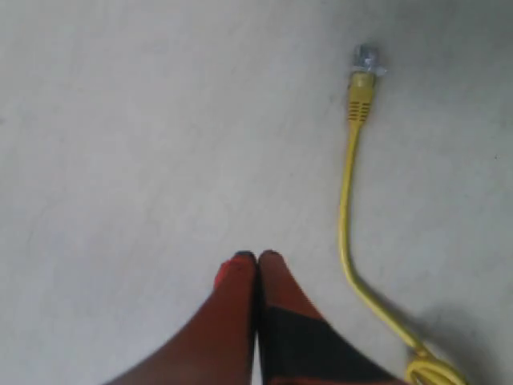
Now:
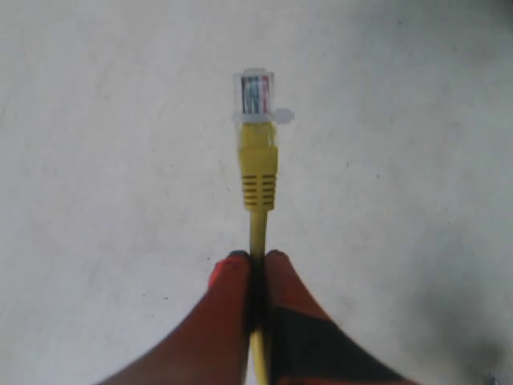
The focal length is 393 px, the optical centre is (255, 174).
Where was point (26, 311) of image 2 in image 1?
out of view
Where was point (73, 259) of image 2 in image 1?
out of view
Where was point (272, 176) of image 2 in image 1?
moved
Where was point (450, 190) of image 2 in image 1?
out of view
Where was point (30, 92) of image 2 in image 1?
[73, 208]
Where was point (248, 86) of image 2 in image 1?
moved
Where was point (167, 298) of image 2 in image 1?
out of view
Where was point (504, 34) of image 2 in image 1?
out of view
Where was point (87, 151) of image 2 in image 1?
[137, 280]
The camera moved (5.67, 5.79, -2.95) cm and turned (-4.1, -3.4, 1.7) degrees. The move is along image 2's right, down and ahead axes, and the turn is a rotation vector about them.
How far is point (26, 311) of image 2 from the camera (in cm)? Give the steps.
In image 1: out of view, so can't triangulate
Depth by eye ≈ 26.1 cm
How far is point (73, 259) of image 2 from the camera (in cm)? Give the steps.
In image 1: out of view, so can't triangulate
Depth by eye ≈ 25.5 cm
